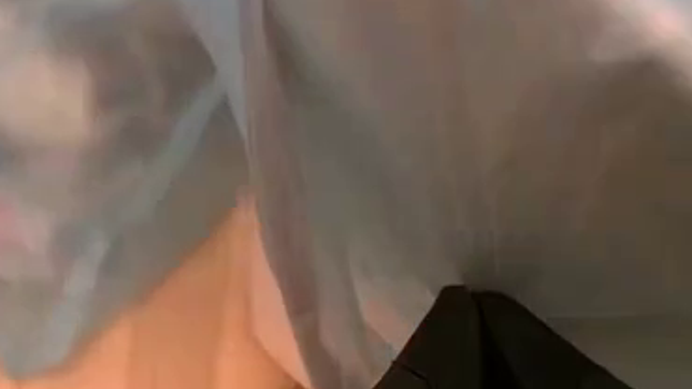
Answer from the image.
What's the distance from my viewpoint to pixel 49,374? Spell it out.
eleven inches
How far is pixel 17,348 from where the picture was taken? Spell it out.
eleven inches
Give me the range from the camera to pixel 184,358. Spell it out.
twelve inches
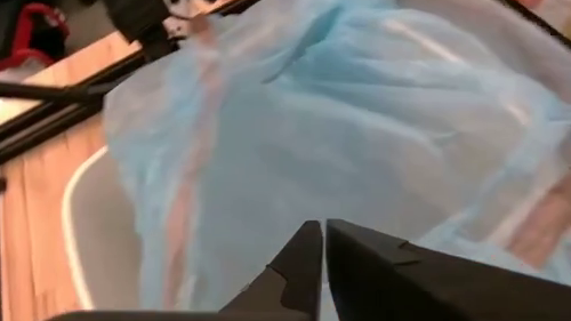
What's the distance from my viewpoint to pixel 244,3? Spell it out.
twenty-seven inches
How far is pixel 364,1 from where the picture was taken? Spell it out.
nine inches
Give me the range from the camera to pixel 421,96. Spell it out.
eight inches
